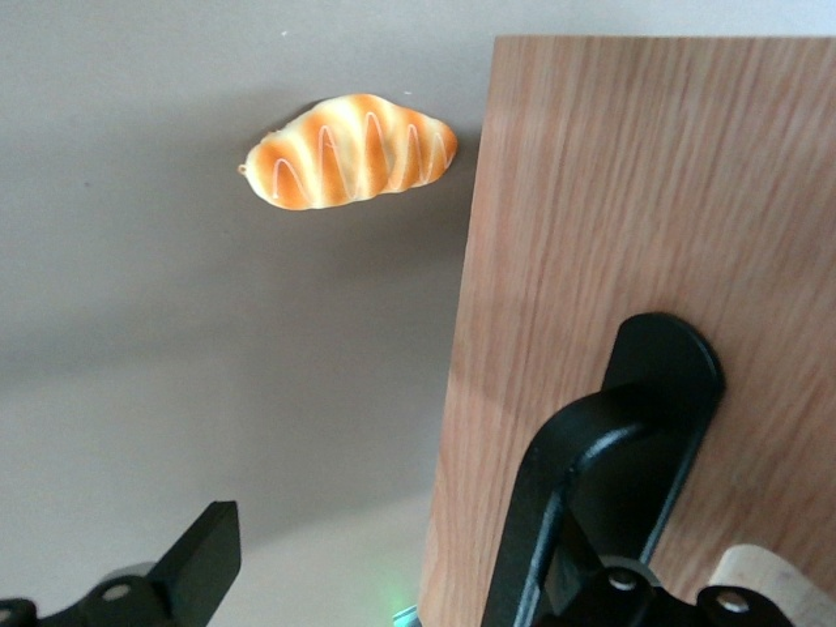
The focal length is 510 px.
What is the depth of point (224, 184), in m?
0.306
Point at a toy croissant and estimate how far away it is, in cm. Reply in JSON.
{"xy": [346, 149], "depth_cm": 29.1}
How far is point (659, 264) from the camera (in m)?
0.130
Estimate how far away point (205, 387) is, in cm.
36.0
